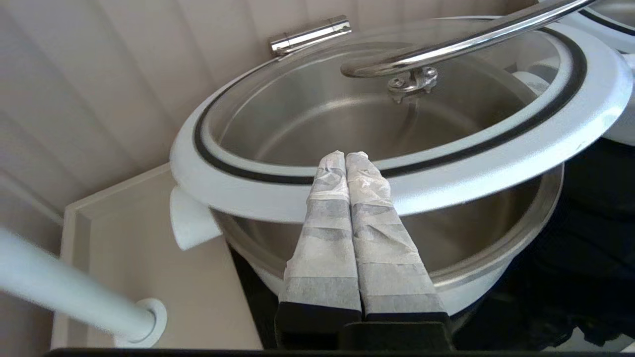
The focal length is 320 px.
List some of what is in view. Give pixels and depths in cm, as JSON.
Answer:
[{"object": "pot", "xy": [485, 258], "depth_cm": 20.9}]

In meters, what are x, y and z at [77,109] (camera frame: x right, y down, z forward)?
(-0.316, -0.097, 0.413)

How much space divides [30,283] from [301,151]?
296 millimetres

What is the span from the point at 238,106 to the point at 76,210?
0.926 feet

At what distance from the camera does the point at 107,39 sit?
384 mm

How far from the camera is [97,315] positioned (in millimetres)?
275

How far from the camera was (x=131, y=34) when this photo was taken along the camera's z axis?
0.390 m

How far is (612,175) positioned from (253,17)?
490mm

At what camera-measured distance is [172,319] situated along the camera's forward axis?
33.4cm

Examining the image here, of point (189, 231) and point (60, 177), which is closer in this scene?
point (189, 231)

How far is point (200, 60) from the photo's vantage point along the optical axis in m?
0.438

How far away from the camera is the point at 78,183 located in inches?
18.32

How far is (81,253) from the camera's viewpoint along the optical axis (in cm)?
38.9

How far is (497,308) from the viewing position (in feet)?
1.005

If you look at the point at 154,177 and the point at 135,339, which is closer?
the point at 135,339

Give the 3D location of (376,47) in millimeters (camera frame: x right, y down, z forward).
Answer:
(68, -164, 386)

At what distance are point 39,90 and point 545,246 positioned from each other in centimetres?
61.0
